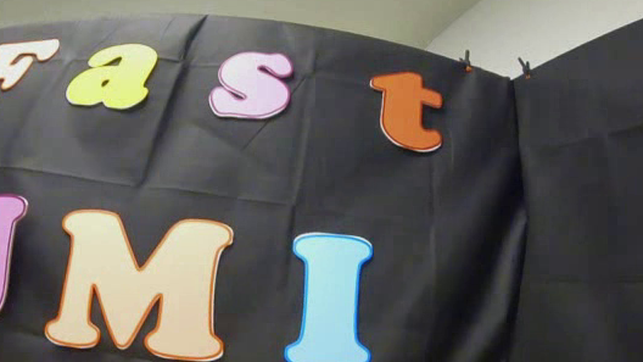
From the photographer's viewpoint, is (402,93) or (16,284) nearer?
(16,284)

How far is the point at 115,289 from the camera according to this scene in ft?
2.150

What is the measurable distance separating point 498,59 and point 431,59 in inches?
27.77

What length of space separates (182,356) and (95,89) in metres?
0.759

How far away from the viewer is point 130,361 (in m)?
0.606

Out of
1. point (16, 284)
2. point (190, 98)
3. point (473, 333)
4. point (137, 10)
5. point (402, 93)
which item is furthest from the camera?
point (137, 10)

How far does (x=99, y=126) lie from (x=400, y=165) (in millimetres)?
726

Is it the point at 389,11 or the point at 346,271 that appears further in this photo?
the point at 389,11

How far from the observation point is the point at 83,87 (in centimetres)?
85.0

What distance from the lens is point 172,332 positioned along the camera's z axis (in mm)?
652

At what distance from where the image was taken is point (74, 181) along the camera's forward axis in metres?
0.734

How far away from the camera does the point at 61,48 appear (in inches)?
35.42

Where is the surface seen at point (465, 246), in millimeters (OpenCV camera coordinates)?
(345, 164, 870)

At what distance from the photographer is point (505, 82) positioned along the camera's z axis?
1177 mm

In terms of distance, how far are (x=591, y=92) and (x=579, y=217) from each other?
0.405m

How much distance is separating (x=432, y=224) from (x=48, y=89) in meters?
1.062

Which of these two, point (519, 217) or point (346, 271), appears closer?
point (346, 271)

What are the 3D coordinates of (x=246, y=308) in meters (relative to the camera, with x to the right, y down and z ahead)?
(-0.148, 0.279, 0.711)

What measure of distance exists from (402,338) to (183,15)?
115.4 cm

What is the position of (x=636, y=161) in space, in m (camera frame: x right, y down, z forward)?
(0.702, -0.109, 0.674)

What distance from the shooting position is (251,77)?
962mm

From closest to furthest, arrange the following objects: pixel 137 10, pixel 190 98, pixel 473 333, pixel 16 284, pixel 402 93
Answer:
pixel 16 284
pixel 473 333
pixel 190 98
pixel 402 93
pixel 137 10

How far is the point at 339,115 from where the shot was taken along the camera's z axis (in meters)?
0.959
